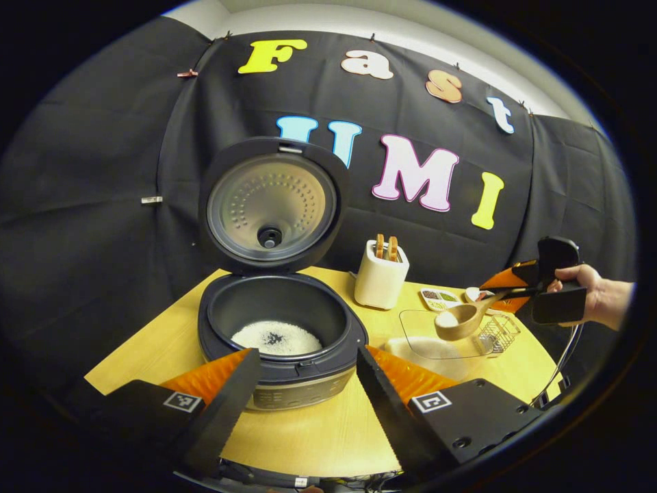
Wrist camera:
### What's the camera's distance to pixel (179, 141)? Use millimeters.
Roughly 681mm

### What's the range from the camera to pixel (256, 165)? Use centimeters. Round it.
Roughly 27cm

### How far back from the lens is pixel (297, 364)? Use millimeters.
Roughly 207mm

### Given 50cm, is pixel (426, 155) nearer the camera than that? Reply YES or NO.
NO

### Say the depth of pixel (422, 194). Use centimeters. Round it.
Roughly 82cm

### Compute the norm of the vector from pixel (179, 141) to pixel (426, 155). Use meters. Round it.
Roughly 1.05m

